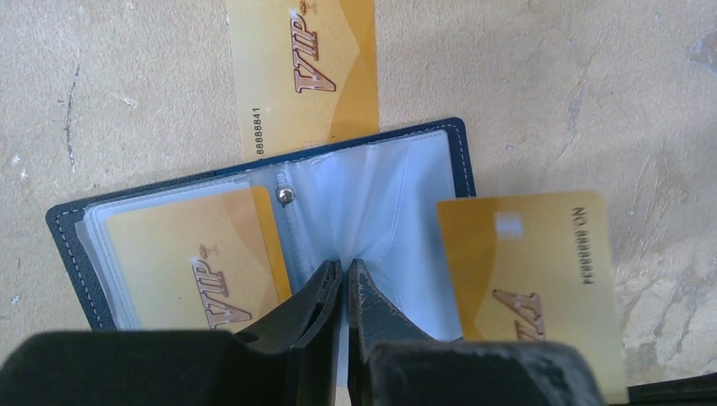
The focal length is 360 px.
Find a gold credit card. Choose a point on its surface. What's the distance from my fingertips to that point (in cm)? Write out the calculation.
Where the fingertips would meet: pixel (344, 268), depth ≈ 14.8 cm
Gold credit card: pixel (198, 249), depth ≈ 13.7 cm
Ahead = object depth − fingertip depth = 13.7 − 14.8 = -1.1 cm
Right of the fingertips ≈ -5.5 cm
Down from the fingertips ≈ -0.9 cm
Distance = √(ahead² + right² + down²) = √((-1.1)² + (-5.5)² + (-0.9)²) = 5.7 cm
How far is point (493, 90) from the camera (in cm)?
15.5
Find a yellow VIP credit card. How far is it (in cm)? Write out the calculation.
Location: (526, 245)
Edges: (459, 311), (613, 292)
Apparent size = √((613 − 459)² + (311 − 292)²) = 155 px
True size ≈ 5.1 cm
Depth = focal length × true size ÷ apparent size = 360 × 5.1 ÷ 155 = 11.8 cm
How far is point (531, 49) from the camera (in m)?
0.15
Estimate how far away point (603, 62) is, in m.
0.16
